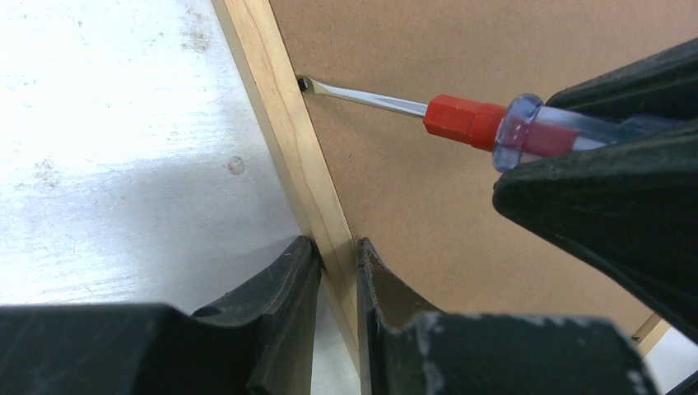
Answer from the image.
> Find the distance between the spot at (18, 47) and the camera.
10.5 cm
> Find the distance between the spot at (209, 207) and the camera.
13.4 cm
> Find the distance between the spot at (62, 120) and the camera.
11.1 cm
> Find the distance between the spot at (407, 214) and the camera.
17.0 cm
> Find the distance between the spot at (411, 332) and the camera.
3.3 cm
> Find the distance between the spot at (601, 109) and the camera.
8.1 cm
